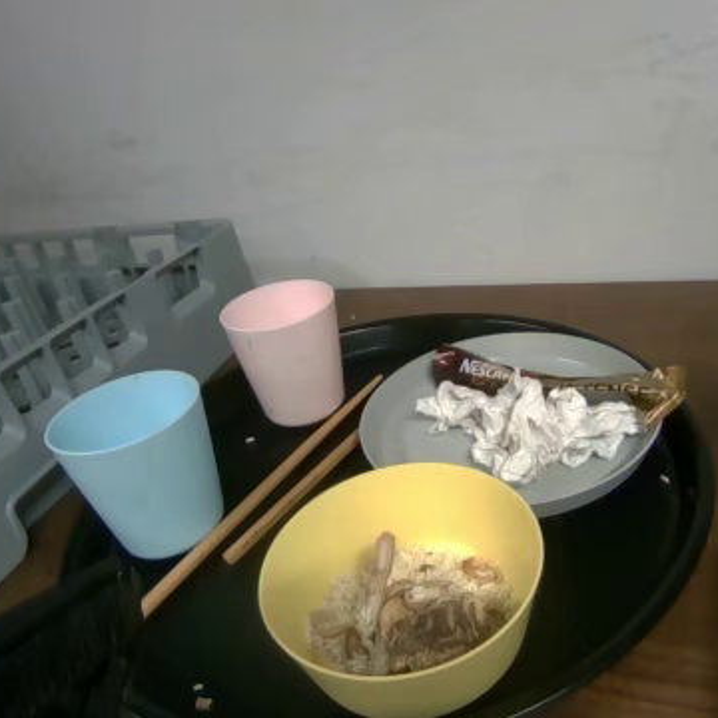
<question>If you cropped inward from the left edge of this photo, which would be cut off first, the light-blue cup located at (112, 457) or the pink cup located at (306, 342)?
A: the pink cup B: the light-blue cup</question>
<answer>B</answer>
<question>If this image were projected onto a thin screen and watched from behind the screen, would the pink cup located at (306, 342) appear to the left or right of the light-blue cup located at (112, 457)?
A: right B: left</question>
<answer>B</answer>
